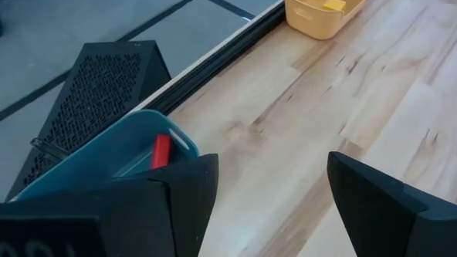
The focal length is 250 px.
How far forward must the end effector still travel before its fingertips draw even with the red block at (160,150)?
0.144 meters
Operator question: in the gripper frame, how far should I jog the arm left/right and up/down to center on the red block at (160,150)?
Left by 0.106 meters and down by 0.067 meters
